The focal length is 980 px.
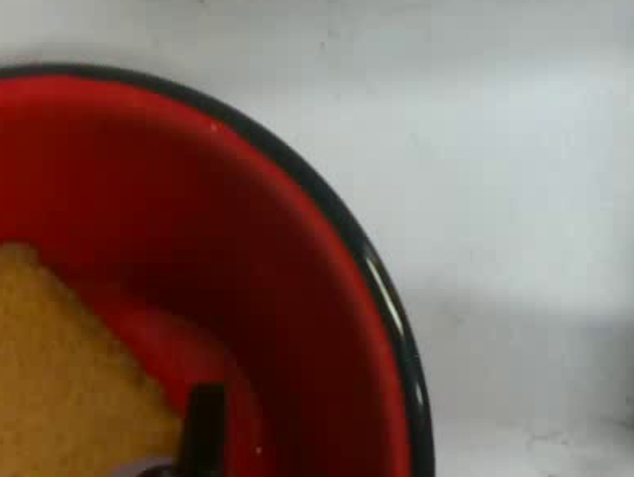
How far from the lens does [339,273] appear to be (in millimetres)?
195

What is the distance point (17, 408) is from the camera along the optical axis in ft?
0.661

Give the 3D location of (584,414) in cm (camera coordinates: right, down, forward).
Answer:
(6.1, 4.0, 22.8)

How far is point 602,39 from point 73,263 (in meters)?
0.133

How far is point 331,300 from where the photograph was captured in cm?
19.8

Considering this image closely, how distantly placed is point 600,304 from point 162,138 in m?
0.107

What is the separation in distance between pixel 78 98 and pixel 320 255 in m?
0.057

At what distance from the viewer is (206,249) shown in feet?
0.710

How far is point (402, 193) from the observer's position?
233 millimetres

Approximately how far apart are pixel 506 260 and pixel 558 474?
0.164 ft

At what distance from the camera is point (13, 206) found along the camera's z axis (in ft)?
0.702

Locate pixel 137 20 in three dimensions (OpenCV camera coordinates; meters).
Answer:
(-0.045, -0.054, 0.242)

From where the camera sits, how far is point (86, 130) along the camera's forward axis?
19.9 centimetres

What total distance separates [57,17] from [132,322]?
0.079 meters

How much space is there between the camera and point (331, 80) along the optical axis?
23.8 centimetres

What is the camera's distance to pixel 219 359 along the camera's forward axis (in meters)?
0.232

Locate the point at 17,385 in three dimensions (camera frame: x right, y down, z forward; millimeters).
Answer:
(-63, 31, 204)

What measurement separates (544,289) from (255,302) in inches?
2.64
